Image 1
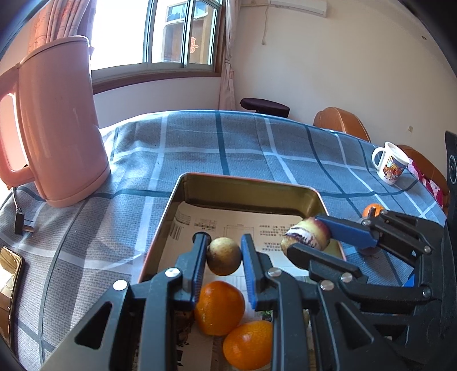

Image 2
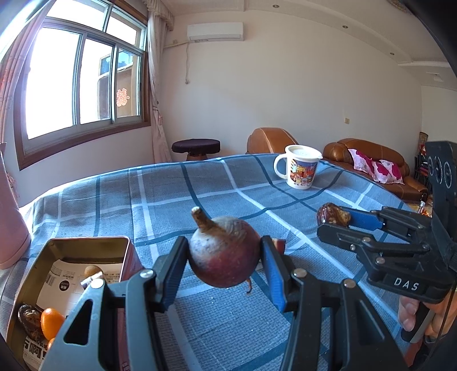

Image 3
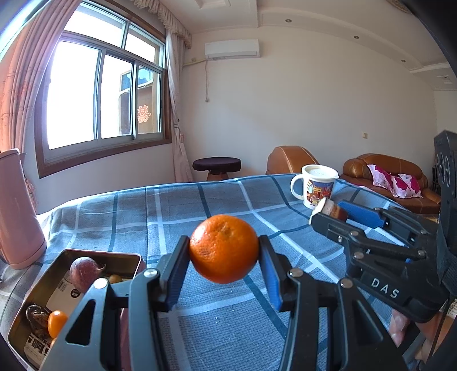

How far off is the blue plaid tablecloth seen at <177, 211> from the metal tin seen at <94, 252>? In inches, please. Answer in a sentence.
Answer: The 3D distance between the metal tin seen at <94, 252> and the blue plaid tablecloth seen at <177, 211> comes to 8.1 inches.
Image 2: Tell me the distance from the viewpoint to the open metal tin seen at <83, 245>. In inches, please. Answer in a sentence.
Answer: Along the camera's viewing axis, the open metal tin seen at <83, 245> is 6.6 inches out.
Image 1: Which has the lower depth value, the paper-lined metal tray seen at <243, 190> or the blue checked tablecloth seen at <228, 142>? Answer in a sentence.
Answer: Looking at the paper-lined metal tray seen at <243, 190> and the blue checked tablecloth seen at <228, 142>, what sits nearer the lens is the paper-lined metal tray.
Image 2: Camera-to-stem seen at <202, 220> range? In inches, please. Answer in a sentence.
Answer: From the lens, the stem seen at <202, 220> is about 4.0 inches away.
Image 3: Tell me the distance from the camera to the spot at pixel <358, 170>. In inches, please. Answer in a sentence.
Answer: The distance from the camera to the spot at pixel <358, 170> is 71.7 inches.
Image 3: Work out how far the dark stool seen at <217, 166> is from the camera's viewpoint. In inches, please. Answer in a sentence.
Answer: Measured from the camera, the dark stool seen at <217, 166> is 78.7 inches away.
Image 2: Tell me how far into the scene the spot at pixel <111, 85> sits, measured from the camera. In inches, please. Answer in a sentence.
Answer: The spot at pixel <111, 85> lies at roughly 47.9 inches from the camera.
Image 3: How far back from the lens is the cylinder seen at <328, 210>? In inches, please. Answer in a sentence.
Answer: From where the picture was taken, the cylinder seen at <328, 210> is about 5.6 inches away.
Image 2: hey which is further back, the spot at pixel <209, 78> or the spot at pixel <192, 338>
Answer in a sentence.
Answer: Out of the spot at pixel <209, 78> and the spot at pixel <192, 338>, the one further from the camera is the spot at pixel <209, 78>.
